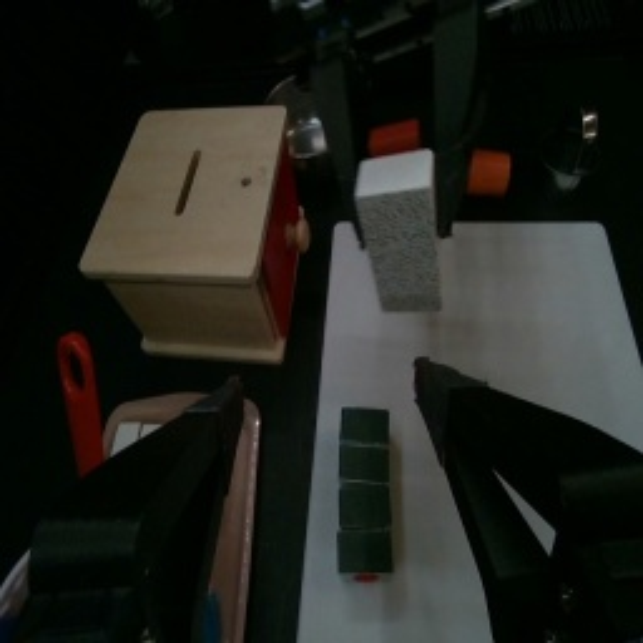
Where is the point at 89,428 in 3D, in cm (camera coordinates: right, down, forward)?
(-12.2, 4.1, 20.4)

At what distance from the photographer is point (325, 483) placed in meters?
0.33

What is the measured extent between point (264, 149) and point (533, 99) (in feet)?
1.16

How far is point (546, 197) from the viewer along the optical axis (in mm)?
421

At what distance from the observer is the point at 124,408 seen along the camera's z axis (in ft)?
1.22

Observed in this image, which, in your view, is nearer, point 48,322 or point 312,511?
point 312,511

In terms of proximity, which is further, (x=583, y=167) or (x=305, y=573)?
(x=583, y=167)

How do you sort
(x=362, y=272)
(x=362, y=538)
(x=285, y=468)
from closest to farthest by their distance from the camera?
(x=362, y=538), (x=285, y=468), (x=362, y=272)

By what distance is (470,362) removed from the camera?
1.167 ft

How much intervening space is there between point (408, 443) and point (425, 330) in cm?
8.6

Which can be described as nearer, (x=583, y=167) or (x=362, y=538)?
(x=362, y=538)

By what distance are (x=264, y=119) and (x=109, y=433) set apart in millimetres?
261

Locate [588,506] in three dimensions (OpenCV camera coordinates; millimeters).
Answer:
(49, 25, 72)

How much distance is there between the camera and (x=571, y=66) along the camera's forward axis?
1.633ft

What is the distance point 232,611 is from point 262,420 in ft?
0.38

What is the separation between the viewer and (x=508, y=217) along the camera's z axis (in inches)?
16.37

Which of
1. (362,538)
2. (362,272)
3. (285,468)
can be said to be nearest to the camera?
(362,538)

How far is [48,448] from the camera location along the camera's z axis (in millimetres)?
372

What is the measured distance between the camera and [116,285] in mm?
331

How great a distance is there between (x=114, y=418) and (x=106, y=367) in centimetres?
5.2

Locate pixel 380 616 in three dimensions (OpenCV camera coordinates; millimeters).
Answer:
(42, 160, 285)

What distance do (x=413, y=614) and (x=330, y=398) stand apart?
0.14m

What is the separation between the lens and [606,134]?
1.462ft
